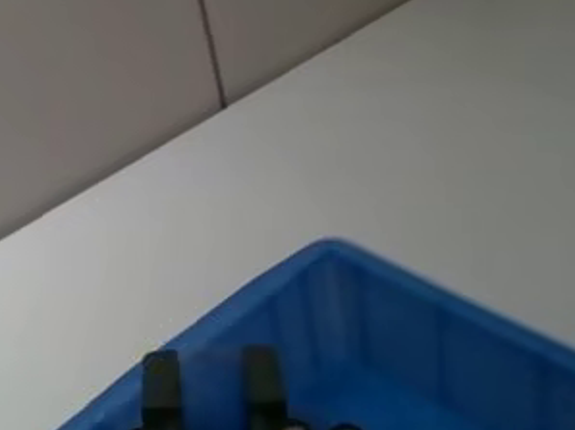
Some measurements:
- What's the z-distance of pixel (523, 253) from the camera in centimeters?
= 47.1
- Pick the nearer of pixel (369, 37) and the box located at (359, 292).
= box located at (359, 292)
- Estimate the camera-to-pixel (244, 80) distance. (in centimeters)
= 69.3
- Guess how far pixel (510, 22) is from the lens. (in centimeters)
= 74.6
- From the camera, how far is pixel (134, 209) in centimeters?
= 55.8
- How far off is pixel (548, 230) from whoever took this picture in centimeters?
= 48.5
